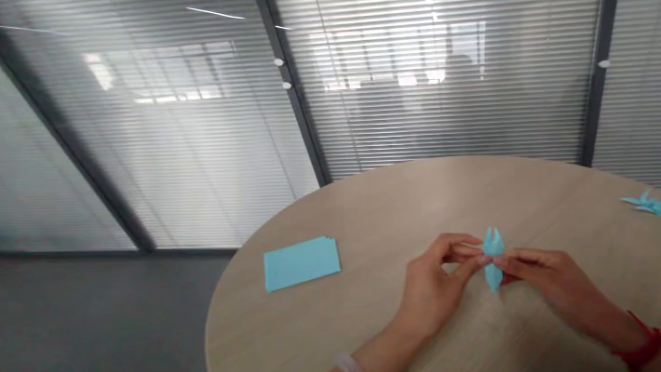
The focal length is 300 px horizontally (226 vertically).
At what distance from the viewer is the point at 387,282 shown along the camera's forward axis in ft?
1.501

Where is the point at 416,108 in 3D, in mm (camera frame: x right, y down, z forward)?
(792, -985, 2701)

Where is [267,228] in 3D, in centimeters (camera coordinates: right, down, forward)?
(-11.3, 10.9, 69.1)

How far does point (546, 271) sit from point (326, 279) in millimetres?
318

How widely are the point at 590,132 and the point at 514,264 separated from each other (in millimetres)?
1007

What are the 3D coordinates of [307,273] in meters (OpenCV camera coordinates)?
(-0.026, 0.173, 0.517)

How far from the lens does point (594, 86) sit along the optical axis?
751mm

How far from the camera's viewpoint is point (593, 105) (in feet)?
2.612

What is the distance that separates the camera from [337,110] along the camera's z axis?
304.2cm

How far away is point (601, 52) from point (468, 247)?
1.026 meters

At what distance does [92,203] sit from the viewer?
6.427 feet

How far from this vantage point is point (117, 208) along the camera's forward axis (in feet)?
6.531

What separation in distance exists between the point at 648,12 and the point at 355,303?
4.277 feet

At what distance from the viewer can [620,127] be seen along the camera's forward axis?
791 millimetres

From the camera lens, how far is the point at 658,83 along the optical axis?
0.671 m

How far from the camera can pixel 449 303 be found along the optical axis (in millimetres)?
292

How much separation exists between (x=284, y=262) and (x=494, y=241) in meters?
0.362
